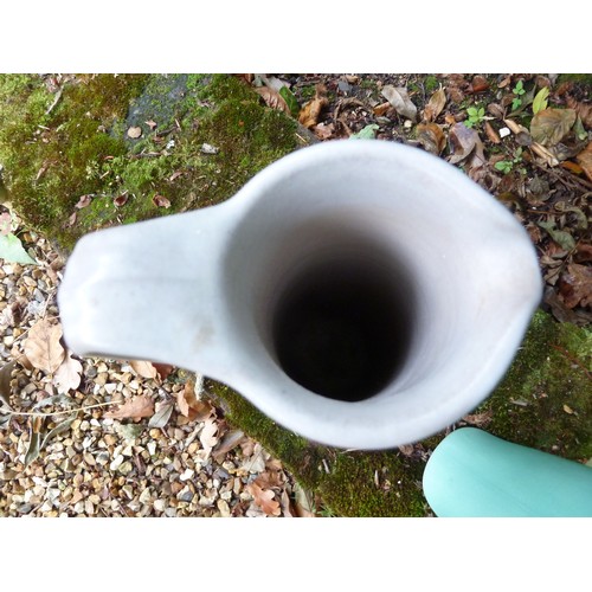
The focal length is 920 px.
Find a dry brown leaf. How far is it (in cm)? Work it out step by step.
Position in the image: (45, 346)
Endpoints: (44, 319), (46, 372)
Apparent span = sqrt((46 - 44)^2 + (372 - 319)^2) = 53 px
Actual span: about 3.7 cm
Depth = focal length * actual span / apparent span = 920 * 3.7 / 53 = 64.2 cm
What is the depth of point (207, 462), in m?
0.612
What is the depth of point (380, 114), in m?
0.630
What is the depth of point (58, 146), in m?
0.597
